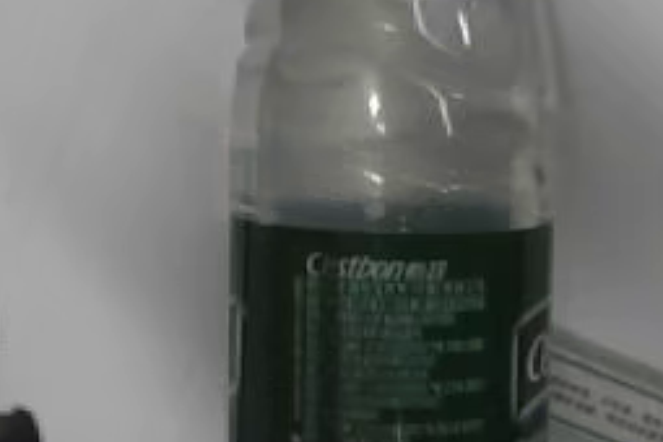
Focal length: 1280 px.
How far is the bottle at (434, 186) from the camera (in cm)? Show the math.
True size ≈ 5.6 cm
Endpoints: (231, 183), (546, 189)
Apparent size = √((546 − 231)² + (189 − 183)²) = 315 px
Distance from the camera = focal length × true size ÷ apparent size = 1280 × 5.6 ÷ 315 = 22.8 cm
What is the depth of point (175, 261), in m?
0.267
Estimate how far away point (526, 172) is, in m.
0.223
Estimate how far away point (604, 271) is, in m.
0.270
